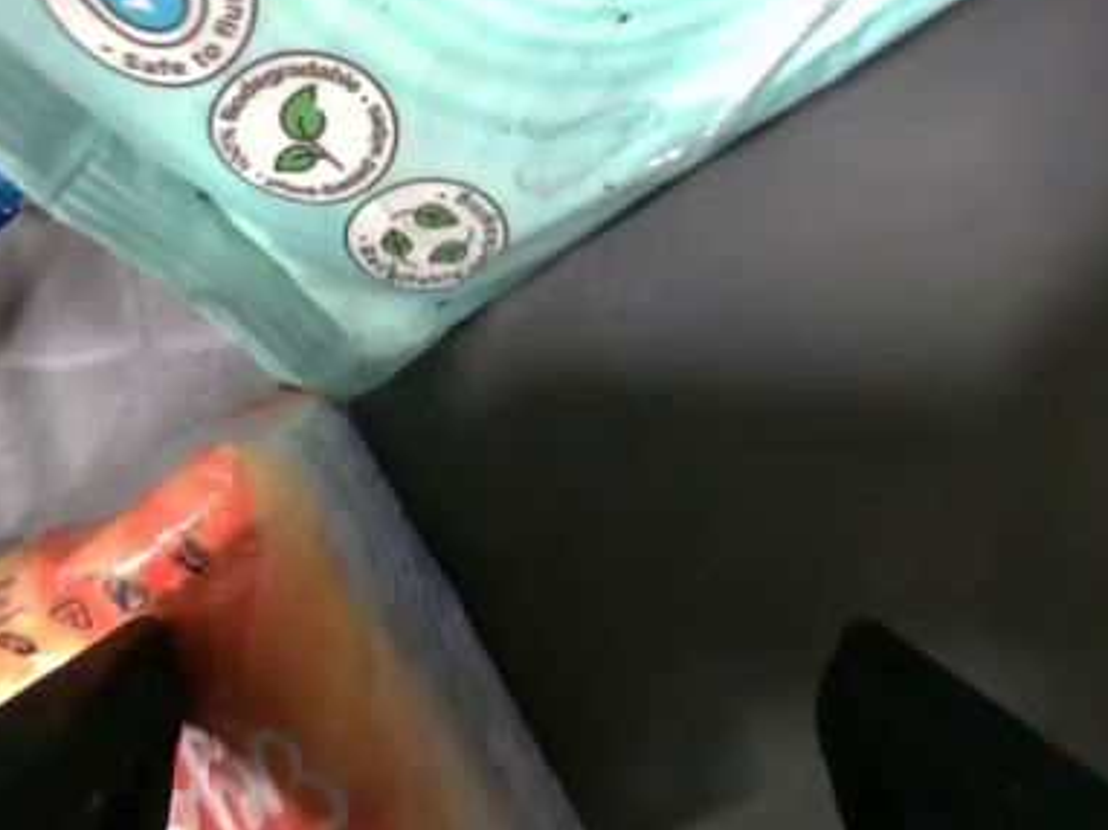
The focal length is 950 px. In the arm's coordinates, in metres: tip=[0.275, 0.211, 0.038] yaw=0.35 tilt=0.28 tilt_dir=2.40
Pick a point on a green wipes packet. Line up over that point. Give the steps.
Green wipes packet: pixel (335, 47)
Going straight down, the gripper lands at: (508, 577)
Error right in the picture ≈ -0.008 m
Error up in the picture ≈ 0.058 m
Picture right, in the arm's axes = (cos(yaw), sin(yaw)) = (cos(0.35), sin(0.35)) = (0.939, 0.343)
Picture up, in the arm's axes = (-sin(yaw), cos(yaw)) = (-0.343, 0.939)
Move = error right × picture right + error up × picture up = -0.008 × (0.939, 0.343) + 0.058 × (-0.343, 0.939) = (-0.027, 0.052) m
Target = tip + move = (0.275, 0.211) + (-0.027, 0.052) = (0.248, 0.263) m
Distance to move = √((-0.027)² + 0.052²) = 0.059 m
Lined up before moving (within 0.02 m)? 0.059 ≥ 0.02, so no
